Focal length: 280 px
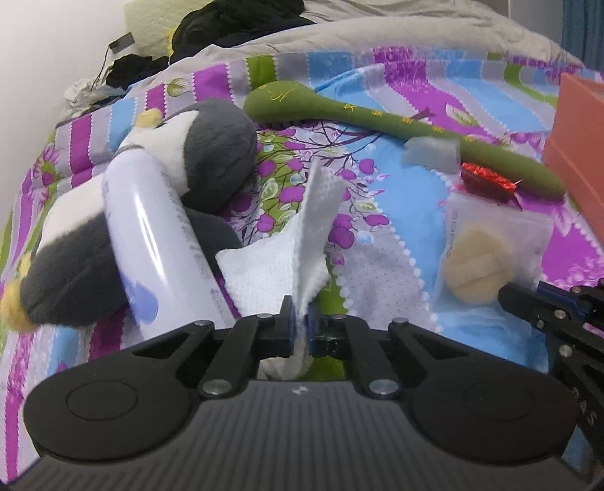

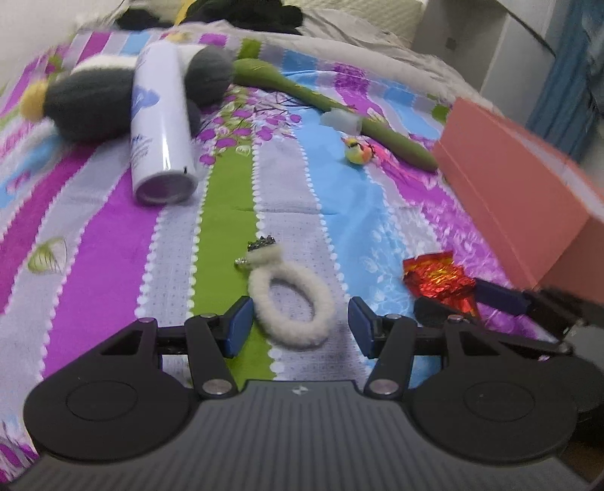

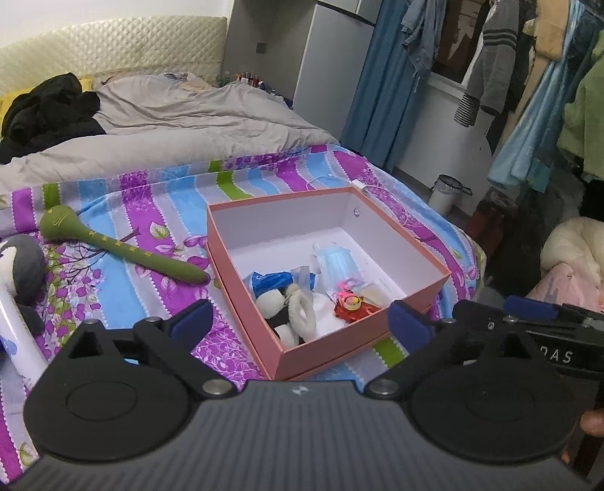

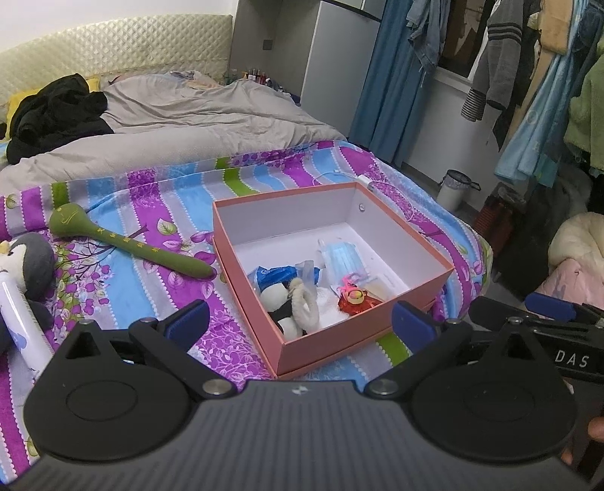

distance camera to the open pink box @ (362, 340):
409 mm
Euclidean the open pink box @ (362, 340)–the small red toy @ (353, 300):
83 mm
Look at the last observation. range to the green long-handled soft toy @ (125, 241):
495 mm
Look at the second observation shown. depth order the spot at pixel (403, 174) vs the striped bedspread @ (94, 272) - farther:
the spot at pixel (403, 174)
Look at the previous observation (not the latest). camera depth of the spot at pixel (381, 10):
1780 mm
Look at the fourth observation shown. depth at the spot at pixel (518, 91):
822 mm
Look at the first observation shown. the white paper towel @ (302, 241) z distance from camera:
145 mm
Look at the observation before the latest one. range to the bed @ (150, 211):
597 mm
